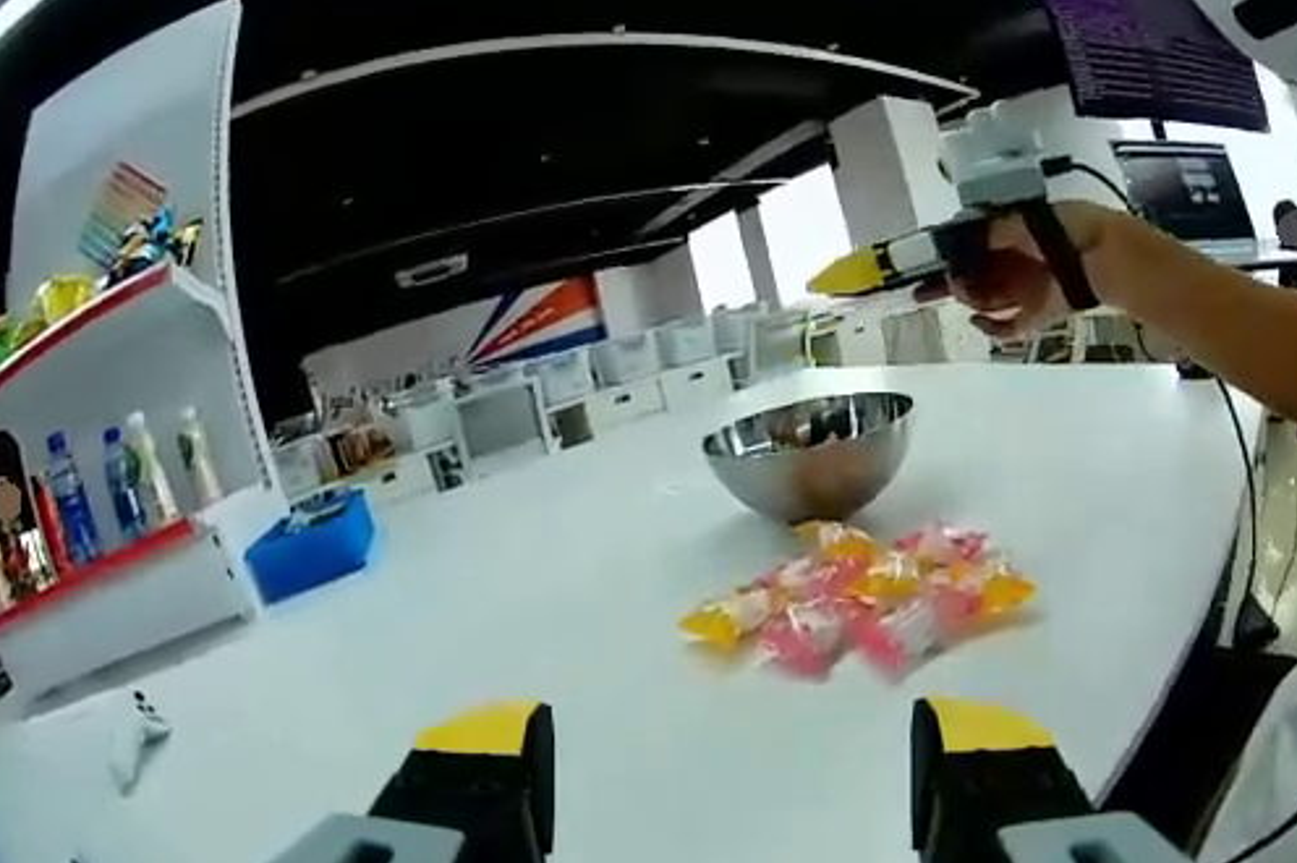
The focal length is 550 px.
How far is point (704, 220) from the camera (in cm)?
562.3
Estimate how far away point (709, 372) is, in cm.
285.6
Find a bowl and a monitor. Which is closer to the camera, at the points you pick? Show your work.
Bowl: at (817, 458), depth ≈ 41.3 cm
Monitor: at (1112, 43), depth ≈ 60.2 cm
Compare the depths: 41.3 < 60.2
Closer to the camera: bowl
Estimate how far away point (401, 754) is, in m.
0.266
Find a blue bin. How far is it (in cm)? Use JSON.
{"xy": [294, 558], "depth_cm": 60.4}
